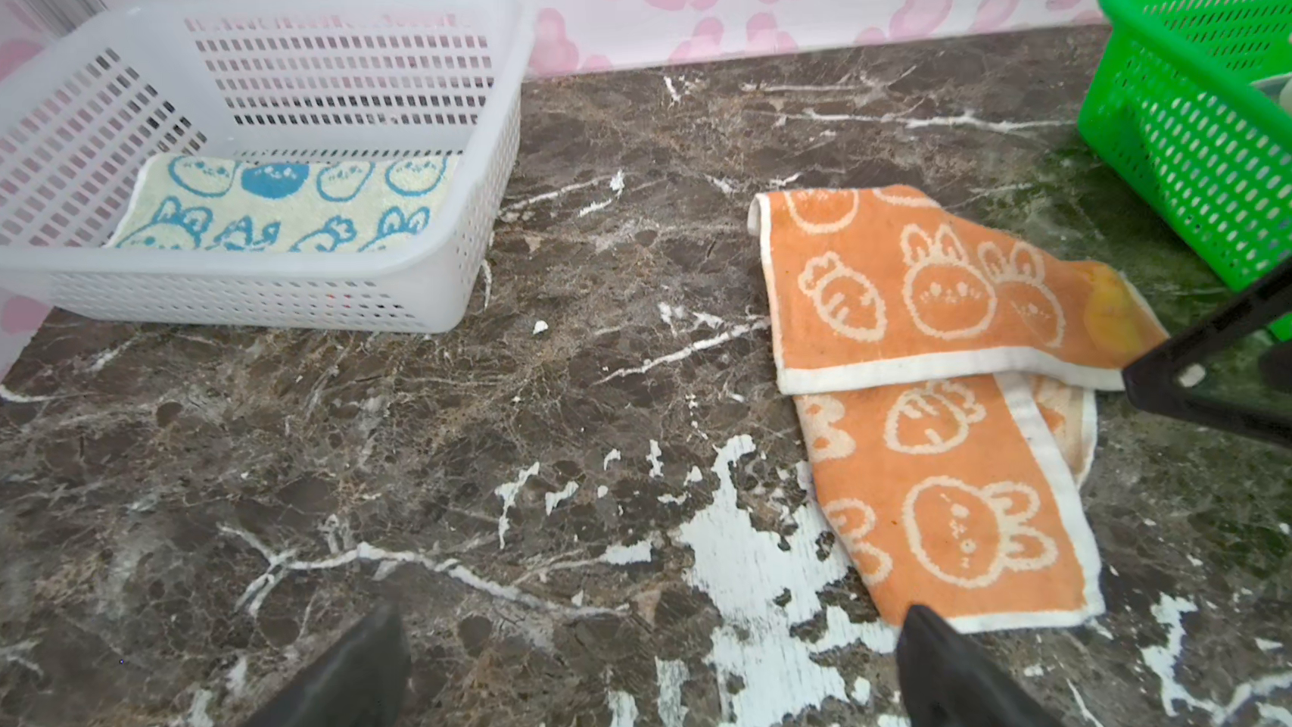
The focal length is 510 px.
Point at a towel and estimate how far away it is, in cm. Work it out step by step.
Pixel: (945, 341)
Endpoints: (957, 217), (971, 630)
Size in pixels = sqrt((971 - 957)^2 + (630 - 217)^2) = 413 px
True size: about 21.5 cm
Depth = focal length * true size / size in pixels = 510 * 21.5 / 413 = 26.5 cm
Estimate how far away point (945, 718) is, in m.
0.08
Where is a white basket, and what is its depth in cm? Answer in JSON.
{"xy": [375, 73], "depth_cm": 42.0}
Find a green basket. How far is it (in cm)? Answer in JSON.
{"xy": [1237, 175], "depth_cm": 29.7}
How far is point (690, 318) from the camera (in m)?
0.34
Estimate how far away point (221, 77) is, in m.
0.43
